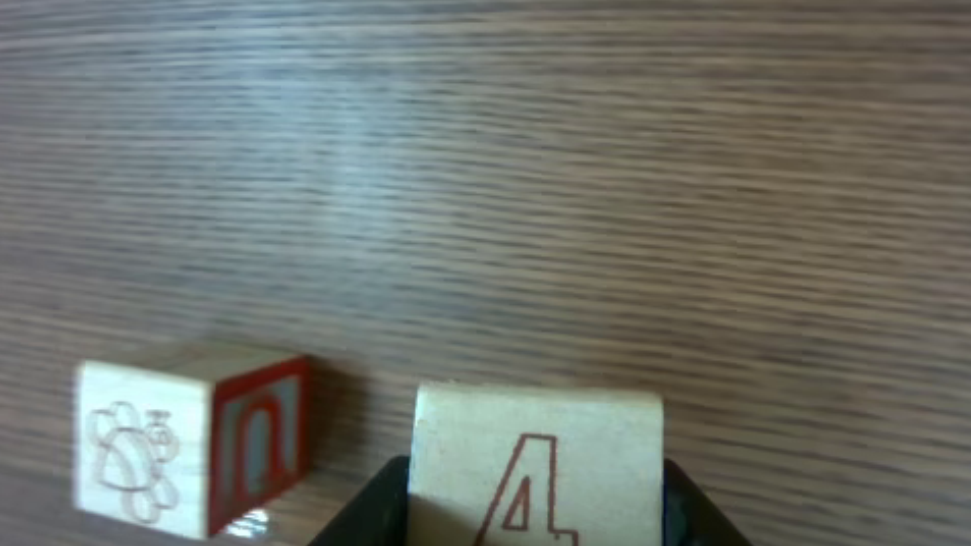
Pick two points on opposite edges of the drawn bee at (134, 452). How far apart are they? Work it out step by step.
Real size ~ 2.1 cm
Endpoints: (134, 410), (134, 518)
Apparent size = 518 - 410 = 108 px
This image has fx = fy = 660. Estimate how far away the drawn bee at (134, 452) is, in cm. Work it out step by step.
Depth = focal length * real size / apparent size = 660 * 2.1 / 108 = 12.8 cm
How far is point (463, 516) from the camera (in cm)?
8.2
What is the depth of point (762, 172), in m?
0.12
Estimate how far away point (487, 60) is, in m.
0.13
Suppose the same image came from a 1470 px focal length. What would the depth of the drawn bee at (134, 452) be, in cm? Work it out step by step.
Depth = focal length * real size / apparent size = 1470 * 2.1 / 108 = 28.6 cm
